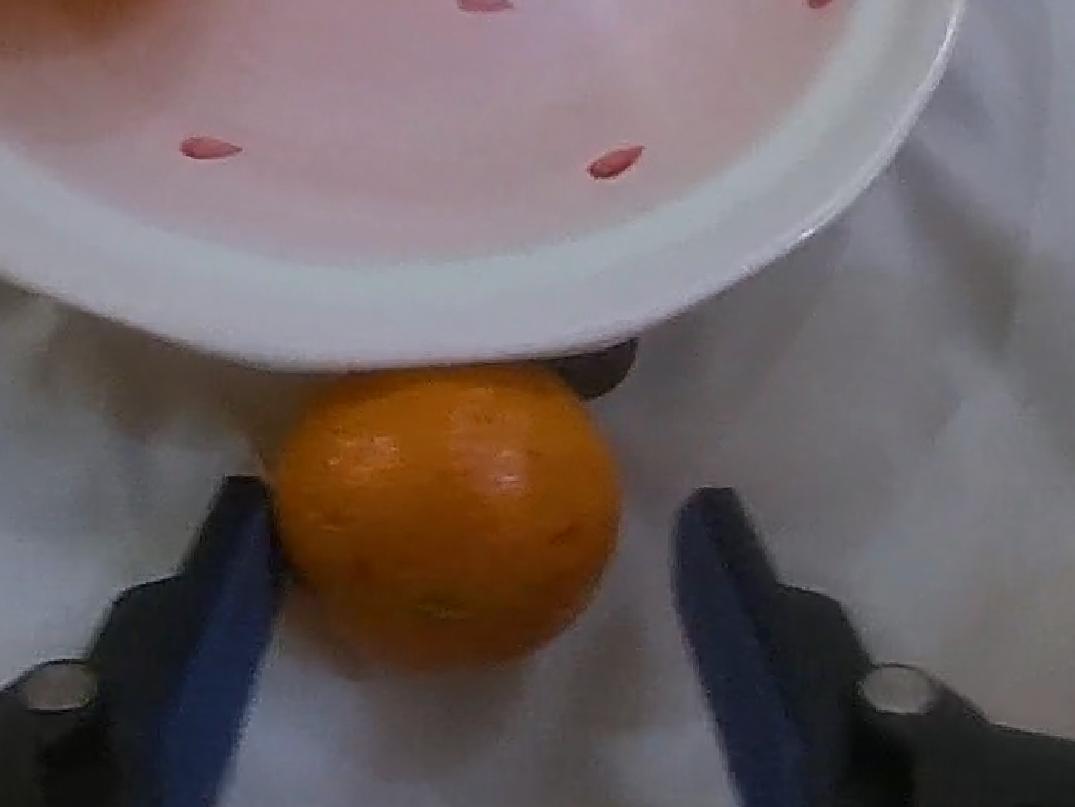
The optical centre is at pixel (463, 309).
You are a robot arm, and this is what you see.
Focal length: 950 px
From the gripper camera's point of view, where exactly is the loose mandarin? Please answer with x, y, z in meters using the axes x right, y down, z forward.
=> -0.003, 0.030, 0.103
